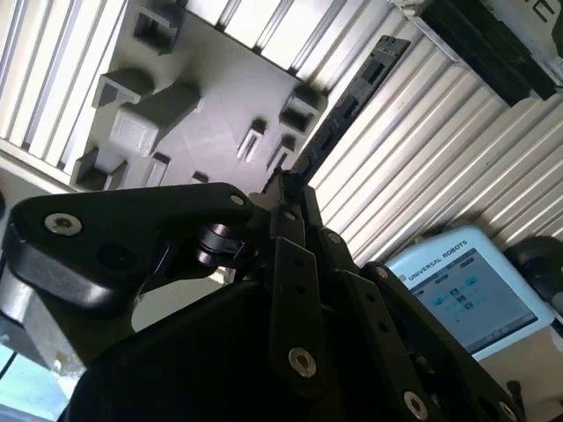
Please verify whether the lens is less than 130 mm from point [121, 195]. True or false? True
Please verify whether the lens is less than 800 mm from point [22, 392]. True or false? False
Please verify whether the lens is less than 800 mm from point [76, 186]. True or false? True
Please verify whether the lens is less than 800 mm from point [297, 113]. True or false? True
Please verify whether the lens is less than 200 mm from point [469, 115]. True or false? False
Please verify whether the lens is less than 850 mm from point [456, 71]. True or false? True
